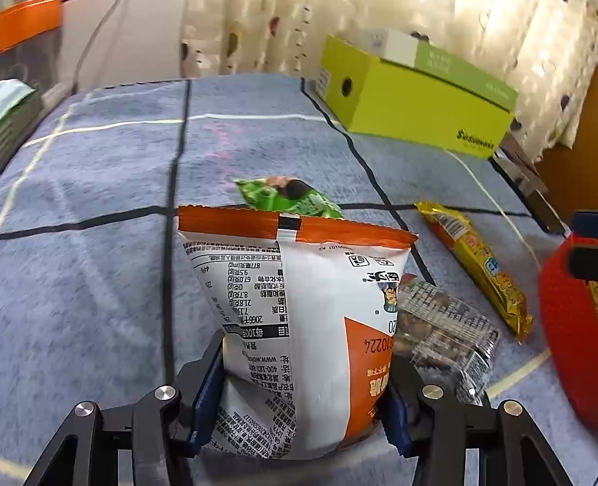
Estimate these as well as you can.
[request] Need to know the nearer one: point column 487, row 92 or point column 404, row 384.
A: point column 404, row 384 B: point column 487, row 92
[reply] A
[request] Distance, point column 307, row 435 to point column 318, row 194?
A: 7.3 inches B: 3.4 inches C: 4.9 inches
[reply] C
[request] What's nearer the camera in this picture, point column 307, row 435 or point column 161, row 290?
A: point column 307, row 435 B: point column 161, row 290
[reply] A
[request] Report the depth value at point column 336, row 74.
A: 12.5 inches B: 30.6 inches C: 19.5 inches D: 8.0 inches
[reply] A
